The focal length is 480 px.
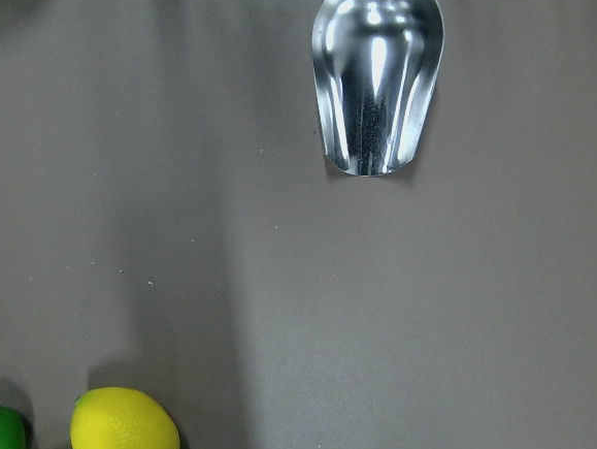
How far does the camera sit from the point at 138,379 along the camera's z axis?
396 mm

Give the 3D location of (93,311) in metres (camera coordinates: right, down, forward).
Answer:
(-0.172, 0.073, 0.397)

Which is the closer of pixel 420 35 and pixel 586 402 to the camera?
pixel 420 35

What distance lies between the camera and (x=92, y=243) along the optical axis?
0.40 metres

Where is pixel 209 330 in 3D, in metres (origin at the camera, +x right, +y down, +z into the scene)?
(-0.073, 0.088, 0.393)

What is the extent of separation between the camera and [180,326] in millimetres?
394

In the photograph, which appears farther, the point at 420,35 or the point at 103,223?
the point at 103,223

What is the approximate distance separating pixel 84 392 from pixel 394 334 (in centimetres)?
26.3

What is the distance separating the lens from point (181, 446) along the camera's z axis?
15.56 inches

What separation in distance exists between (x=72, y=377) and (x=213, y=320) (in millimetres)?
130

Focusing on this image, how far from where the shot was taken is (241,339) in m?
0.39

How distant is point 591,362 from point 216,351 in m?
0.30

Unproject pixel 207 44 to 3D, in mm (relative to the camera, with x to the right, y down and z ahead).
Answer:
(-75, -147, 390)

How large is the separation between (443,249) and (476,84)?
13.4 cm

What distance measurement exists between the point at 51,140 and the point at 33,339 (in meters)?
0.17

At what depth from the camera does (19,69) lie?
39.6cm

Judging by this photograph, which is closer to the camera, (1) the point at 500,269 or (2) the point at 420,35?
(2) the point at 420,35

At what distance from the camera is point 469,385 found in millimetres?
387

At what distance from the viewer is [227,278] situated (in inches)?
15.44

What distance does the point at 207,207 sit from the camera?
392 mm

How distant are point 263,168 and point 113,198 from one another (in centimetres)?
12.7
